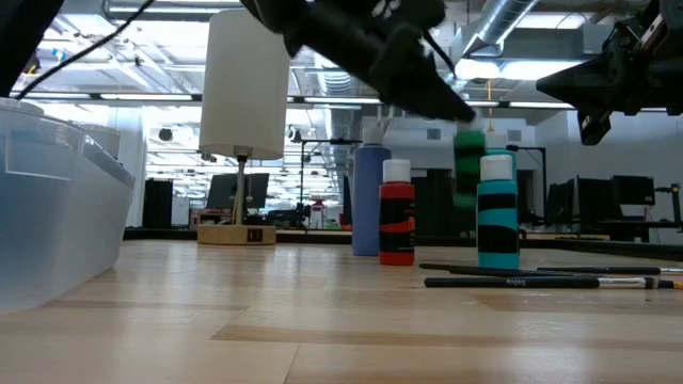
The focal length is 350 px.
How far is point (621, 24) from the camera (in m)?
0.397
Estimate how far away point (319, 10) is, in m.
0.356
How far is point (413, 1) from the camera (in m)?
0.338
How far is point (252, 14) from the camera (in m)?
0.413
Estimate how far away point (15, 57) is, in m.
0.389
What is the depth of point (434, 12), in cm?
33.6
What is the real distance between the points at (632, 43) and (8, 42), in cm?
68.6
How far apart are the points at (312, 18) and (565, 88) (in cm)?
28.7
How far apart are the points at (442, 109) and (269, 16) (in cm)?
21.5
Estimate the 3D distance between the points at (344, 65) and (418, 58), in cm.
7.9
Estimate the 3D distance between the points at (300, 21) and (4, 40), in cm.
31.8
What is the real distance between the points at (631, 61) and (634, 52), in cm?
1.2
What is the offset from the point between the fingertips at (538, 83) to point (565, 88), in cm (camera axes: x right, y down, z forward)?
1.9, 1.1, -1.9
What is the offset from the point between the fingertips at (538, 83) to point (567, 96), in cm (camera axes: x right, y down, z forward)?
2.7, 1.8, -1.1
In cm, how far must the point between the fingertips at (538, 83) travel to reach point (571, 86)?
3.5
